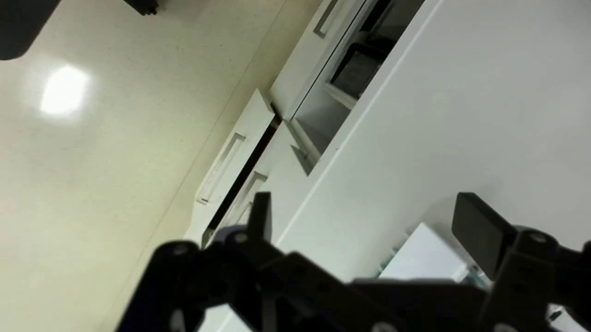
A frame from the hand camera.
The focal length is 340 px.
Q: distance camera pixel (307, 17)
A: about 1264 millimetres
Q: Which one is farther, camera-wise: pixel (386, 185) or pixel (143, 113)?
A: pixel (143, 113)
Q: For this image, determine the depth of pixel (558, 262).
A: about 109 millimetres
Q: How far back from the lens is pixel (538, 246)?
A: about 110 millimetres
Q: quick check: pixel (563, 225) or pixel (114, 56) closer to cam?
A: pixel (563, 225)
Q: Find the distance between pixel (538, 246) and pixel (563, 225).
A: about 650 millimetres
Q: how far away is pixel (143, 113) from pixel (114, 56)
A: about 219 millimetres
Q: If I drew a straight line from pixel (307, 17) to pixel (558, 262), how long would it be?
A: about 1299 millimetres
